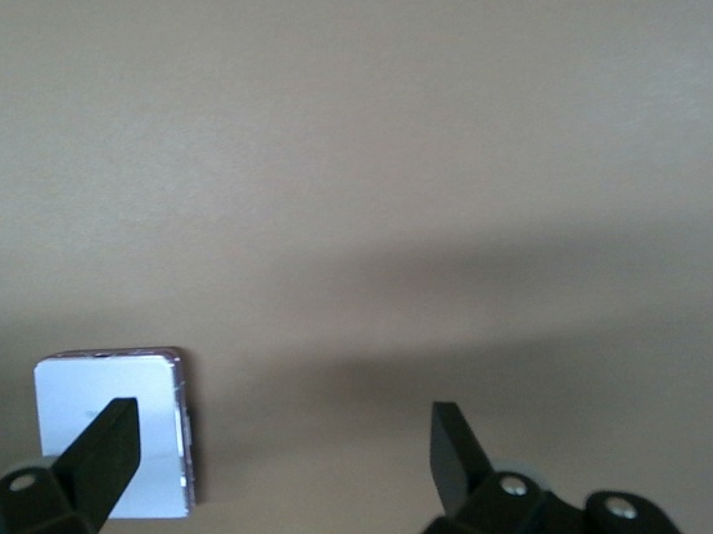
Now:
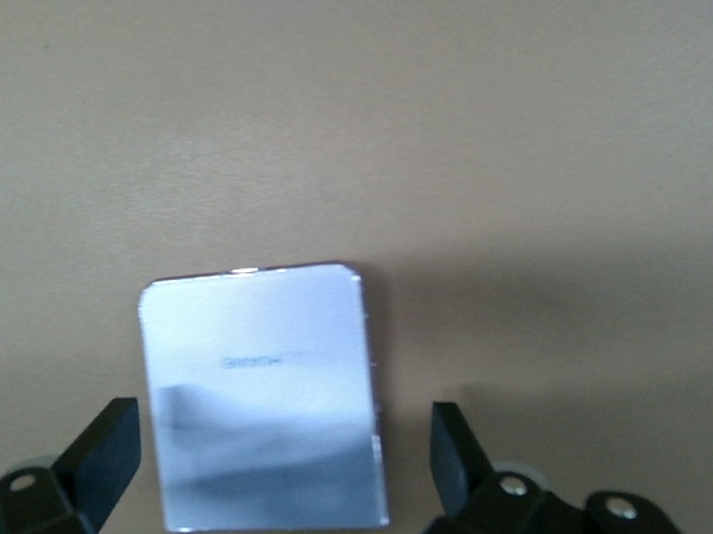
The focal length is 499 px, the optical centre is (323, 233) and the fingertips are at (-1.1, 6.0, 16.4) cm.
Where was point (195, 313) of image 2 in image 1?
[70, 382]
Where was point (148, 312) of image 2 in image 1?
[40, 380]
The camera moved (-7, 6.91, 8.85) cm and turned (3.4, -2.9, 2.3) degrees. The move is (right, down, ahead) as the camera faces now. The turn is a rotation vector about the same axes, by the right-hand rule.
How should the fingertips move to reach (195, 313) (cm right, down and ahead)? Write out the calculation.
Match in image 1: (70, 382)
Lens distortion: small
Without the rotation = (70, 382) rotated by (-3.4, 2.9, -2.3) degrees = (103, 420)
Shift in y = 420 − 313 = 107 px
Pixels from centre = 420 − 233 = 187 px
Depth = (focal length × move down − pixels from centre × move ahead) ÷ shift = (499 × 6.91 − 187 × 8.85) ÷ 107 = (3448.09 − 1654.95) ÷ 107 = 1793.14 ÷ 107 = 16.8 cm
Right of the camera = (x − centre x) × depth ÷ focal length = (195 − 323) × 16.8 ÷ 499 = -4.3 cm
Down from the camera = (y − centre y) × depth ÷ focal length = (313 − 233) × 16.8 ÷ 499 = 2.7 cm
From the fingertips = (right, down, depth) − fingertips = (-4.3, 2.7, 16.8) − (-1.1, 6.0, 16.4) = (-3.2, -3.3, 0.4) cm
Would the fingertips close on that exact spot? no
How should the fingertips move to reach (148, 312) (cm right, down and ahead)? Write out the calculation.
Match in image 1: (40, 380)
Lens distortion: small
Without the rotation = (40, 380) rotated by (-3.4, 2.9, -2.3) degrees = (74, 419)
Shift in y = 419 − 312 = 107 px
Pixels from centre = 419 − 233 = 186 px
Depth = (focal length × move down − pixels from centre × move ahead) ÷ shift = (499 × 6.91 − 186 × 8.85) ÷ 107 = (3448.09 − 1646.1) ÷ 107 = 1801.99 ÷ 107 = 16.8 cm
Right of the camera = (x − centre x) × depth ÷ focal length = (148 − 323) × 16.8 ÷ 499 = -5.9 cm
Down from the camera = (y − centre y) × depth ÷ focal length = (312 − 233) × 16.8 ÷ 499 = 2.7 cm
From the fingertips = (right, down, depth) − fingertips = (-5.9, 2.7, 16.8) − (-1.1, 6.0, 16.4) = (-4.8, -3.3, 0.4) cm
Would the fingertips close on that exact spot? no
